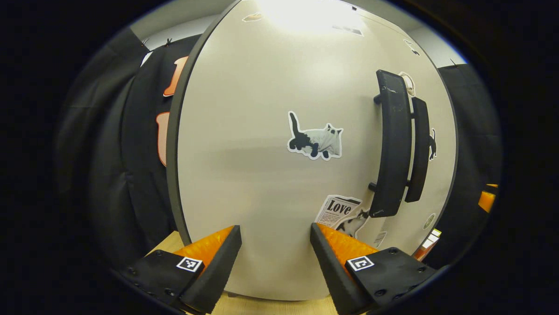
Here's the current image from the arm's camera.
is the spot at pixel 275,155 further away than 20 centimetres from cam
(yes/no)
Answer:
No.
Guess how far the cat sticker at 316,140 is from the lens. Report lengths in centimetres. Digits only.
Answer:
13.9
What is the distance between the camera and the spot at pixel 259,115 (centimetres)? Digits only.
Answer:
13.8
